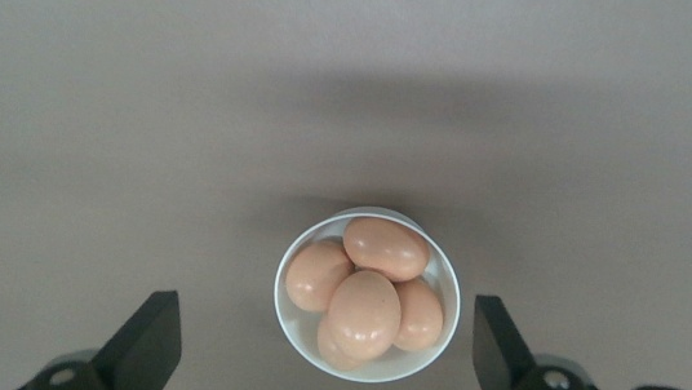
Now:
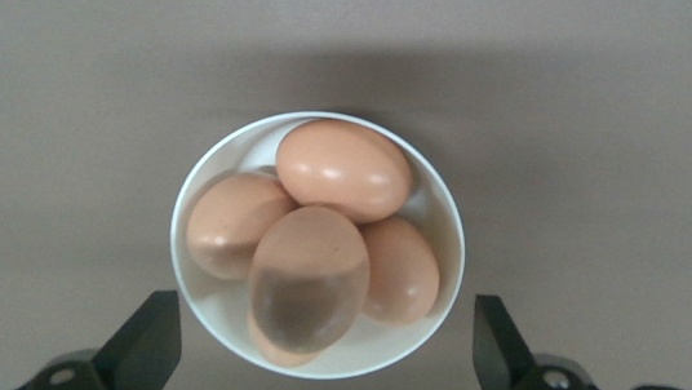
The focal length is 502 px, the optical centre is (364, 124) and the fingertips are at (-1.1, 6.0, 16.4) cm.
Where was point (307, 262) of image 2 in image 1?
[364, 308]
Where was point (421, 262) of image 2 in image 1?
[432, 310]
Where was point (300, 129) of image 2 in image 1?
[357, 219]
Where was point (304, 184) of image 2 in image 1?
[360, 254]
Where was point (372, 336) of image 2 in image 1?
[398, 356]
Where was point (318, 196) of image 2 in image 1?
[369, 264]
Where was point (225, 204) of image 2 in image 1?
[311, 264]
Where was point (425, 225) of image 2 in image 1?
[435, 285]
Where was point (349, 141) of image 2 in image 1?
[389, 230]
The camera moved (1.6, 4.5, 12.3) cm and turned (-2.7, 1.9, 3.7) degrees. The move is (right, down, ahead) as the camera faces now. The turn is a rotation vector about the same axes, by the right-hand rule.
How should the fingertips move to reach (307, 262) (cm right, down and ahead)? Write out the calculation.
Match in image 1: (364, 308)
Lens distortion: small
Without the rotation = (364, 308) rotated by (2.7, -1.9, -3.7) degrees = (358, 282)
Shift in x = 358 - 307 = 51 px
Pixels from centre = 358 - 364 = -6 px
Depth = (focal length * move right - pixels from centre * move ahead) / shift = (502 * 1.6 - (-6) * 12.3) / 51 = (803.2 - (-73.8)) / 51 = 877 / 51 = 17.2 cm
Right of the camera = (x - centre x) * depth / focal length = (307 - 364) * 17.2 / 502 = -2.0 cm
Down from the camera = (y - centre y) * depth / focal length = (262 - 124) * 17.2 / 502 = 4.7 cm
Offset = (right, down, depth) - fingertips = (-2.0, 4.7, 17.2) - (-1.1, 6.0, 16.4) = (-0.9, -1.3, 0.8) cm
Is that point where the fingertips would close? maybe
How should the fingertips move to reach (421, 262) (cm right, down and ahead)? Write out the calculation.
Match in image 1: (432, 310)
Lens distortion: small
Without the rotation = (432, 310) rotated by (2.7, -1.9, -3.7) degrees = (425, 279)
Shift in y = 279 - 262 = 17 px
Pixels from centre = 279 - 124 = 155 px
Depth = (focal length * move down - pixels from centre * move ahead) / shift = (502 * 4.5 - 155 * 12.3) / 17 = (2259 - 1906.5) / 17 = 352.5 / 17 = 20.7 cm
Right of the camera = (x - centre x) * depth / focal length = (421 - 364) * 20.7 / 502 = 2.4 cm
Down from the camera = (y - centre y) * depth / focal length = (262 - 124) * 20.7 / 502 = 5.7 cm
Offset = (right, down, depth) - fingertips = (2.4, 5.7, 20.7) - (-1.1, 6.0, 16.4) = (3.5, -0.3, 4.3) cm
Is that point where the fingertips would close? no
